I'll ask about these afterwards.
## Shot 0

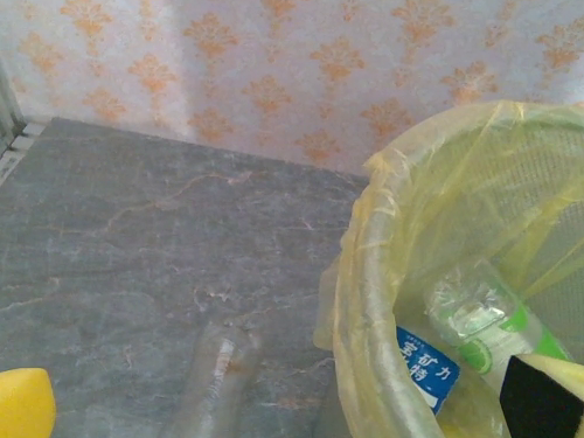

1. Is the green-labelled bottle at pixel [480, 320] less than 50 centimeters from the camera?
yep
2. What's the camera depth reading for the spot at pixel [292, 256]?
approximately 52.2 centimeters
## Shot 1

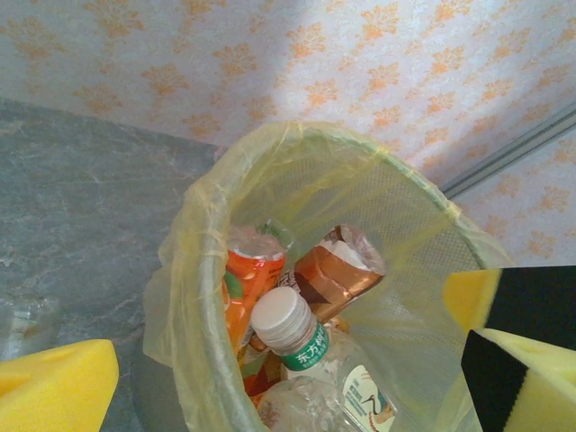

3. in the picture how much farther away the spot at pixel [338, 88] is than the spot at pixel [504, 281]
approximately 38.1 centimeters
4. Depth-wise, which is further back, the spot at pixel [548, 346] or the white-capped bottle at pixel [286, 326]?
the white-capped bottle at pixel [286, 326]
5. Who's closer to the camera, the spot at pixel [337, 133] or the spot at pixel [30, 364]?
the spot at pixel [30, 364]
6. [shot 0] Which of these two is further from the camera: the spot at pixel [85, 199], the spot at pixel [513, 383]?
the spot at pixel [85, 199]
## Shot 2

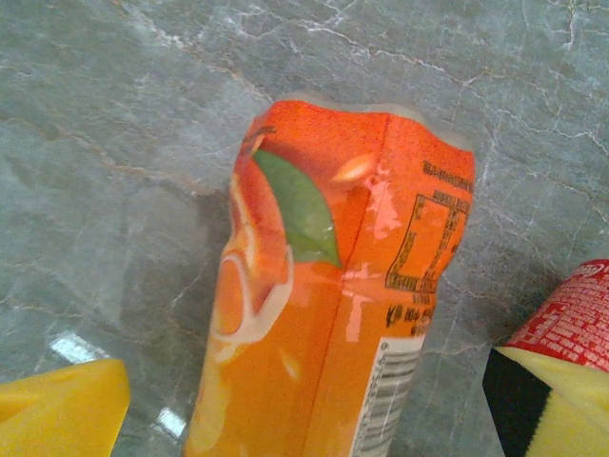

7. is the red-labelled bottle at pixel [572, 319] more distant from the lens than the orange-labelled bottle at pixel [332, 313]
yep
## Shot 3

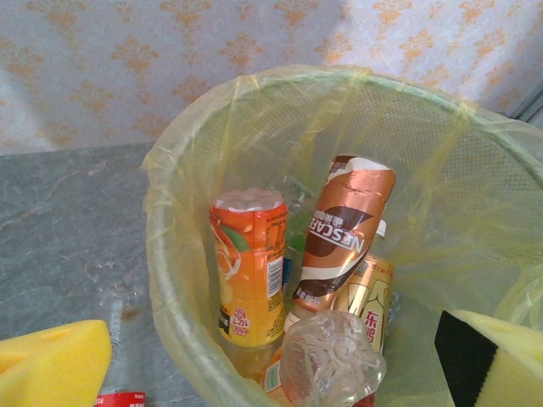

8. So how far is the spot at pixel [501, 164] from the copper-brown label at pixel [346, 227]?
approximately 12.2 centimeters
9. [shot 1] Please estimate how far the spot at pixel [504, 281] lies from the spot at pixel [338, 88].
approximately 44.0 centimeters
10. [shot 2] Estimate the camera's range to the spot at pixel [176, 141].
approximately 12.9 centimeters
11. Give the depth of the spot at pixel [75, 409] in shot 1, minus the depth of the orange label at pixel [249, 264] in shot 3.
-18.3 centimeters
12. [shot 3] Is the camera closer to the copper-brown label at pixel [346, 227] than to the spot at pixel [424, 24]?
yep
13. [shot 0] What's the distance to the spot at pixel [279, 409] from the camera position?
approximately 41.6 centimeters
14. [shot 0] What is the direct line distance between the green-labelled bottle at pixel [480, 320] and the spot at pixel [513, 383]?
approximately 25.1 centimeters
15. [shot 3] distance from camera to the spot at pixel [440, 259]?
approximately 30.9 centimeters
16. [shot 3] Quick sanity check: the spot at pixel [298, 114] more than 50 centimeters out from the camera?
nope
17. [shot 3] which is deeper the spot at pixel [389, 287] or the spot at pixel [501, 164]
the spot at pixel [389, 287]
